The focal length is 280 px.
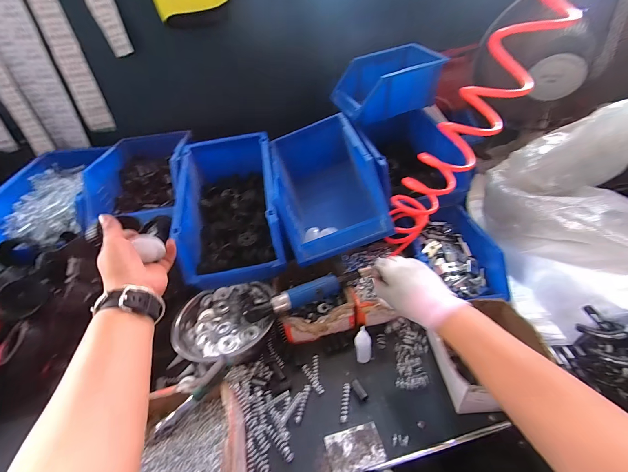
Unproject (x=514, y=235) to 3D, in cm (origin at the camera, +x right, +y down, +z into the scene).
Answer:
(39.2, 0.0, 54.6)

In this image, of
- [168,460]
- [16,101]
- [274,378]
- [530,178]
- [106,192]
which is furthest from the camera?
[16,101]

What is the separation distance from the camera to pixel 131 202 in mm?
687

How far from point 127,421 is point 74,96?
86.3 centimetres

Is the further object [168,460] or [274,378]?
[274,378]

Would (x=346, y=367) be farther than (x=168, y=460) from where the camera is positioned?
Yes

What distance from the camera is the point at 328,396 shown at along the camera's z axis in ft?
1.450

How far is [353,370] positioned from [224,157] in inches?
21.82

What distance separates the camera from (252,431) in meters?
0.411

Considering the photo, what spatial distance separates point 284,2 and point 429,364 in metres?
1.334

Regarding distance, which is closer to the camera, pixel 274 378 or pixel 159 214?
pixel 274 378

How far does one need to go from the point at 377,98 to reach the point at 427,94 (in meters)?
0.146

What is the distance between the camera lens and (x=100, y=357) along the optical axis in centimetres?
26.6

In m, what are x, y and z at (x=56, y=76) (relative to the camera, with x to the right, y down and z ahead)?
(-0.658, -0.407, 0.715)

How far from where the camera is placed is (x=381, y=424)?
40.9cm

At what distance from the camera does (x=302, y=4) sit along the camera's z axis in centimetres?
113.6

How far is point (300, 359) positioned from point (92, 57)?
890mm

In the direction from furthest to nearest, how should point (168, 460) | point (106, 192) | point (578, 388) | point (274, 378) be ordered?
point (106, 192) > point (274, 378) > point (168, 460) > point (578, 388)

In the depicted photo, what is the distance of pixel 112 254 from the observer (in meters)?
0.333

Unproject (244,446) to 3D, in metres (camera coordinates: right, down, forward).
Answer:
(-0.098, 0.298, 0.397)

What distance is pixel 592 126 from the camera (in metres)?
0.489

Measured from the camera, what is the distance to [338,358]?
493mm

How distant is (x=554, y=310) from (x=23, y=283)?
0.887 meters
